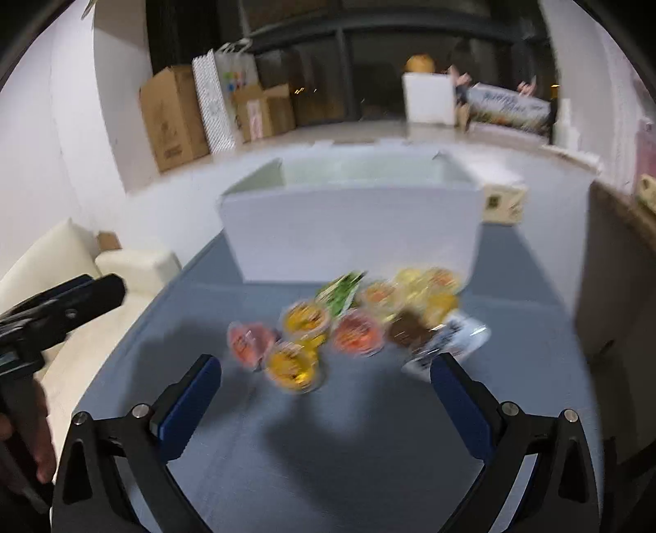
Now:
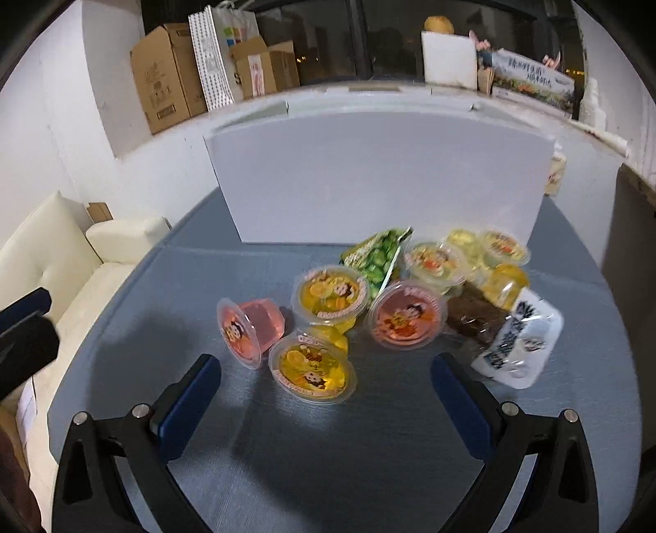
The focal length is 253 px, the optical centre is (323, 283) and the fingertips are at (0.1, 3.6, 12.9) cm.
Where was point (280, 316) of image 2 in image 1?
[271, 334]
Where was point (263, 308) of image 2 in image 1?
[260, 328]
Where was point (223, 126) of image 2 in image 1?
[228, 192]
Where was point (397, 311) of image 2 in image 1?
[351, 330]
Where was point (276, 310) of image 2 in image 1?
[268, 330]
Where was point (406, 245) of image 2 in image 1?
[363, 282]
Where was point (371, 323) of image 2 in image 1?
[333, 338]
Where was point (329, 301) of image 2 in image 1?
[304, 324]
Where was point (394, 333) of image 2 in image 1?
[349, 345]
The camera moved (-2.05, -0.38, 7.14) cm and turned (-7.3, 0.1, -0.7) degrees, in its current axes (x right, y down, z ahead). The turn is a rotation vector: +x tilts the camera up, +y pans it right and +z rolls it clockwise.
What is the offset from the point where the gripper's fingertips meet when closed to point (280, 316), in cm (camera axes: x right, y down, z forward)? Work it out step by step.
In image 1: (271, 334)
Lens distortion: small
Without the rotation = (271, 334) rotated by (7.3, -0.1, 0.7) degrees = (271, 301)
Shift in y = 301 - 316 = -15 px
Pixels from centre = 301 - 283 = 18 px
Depth = (focal length · move down - pixels from centre · move ahead) / shift = (253 · (-0.38) - 18 · 7.14) / (-15) = (-96.14 - 128.52) / (-15) = -224.66 / (-15) = 15.0 cm
Right of the camera = (x - centre x) · depth / focal length = (280 - 323) · 15.0 / 253 = -2.5 cm
Down from the camera = (y - centre y) · depth / focal length = (316 - 283) · 15.0 / 253 = 2.0 cm
From the fingertips = (right, down, depth) - fingertips = (-2.5, 2.0, 15.0) - (0.1, 3.6, 12.9) = (-2.6, -1.6, 2.1) cm
Between the fingers? no
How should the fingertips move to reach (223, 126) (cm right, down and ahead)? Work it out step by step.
In image 1: (228, 192)
Lens distortion: too large to triangulate
Estimated depth ≈ 19.0 cm
Right of the camera ≈ -9.4 cm
Down from the camera ≈ -14.7 cm
From the fingertips = (right, down, depth) - fingertips = (-9.4, -14.7, 19.0) - (0.1, 3.6, 12.9) = (-9.5, -18.3, 6.1) cm
Between the fingers? no
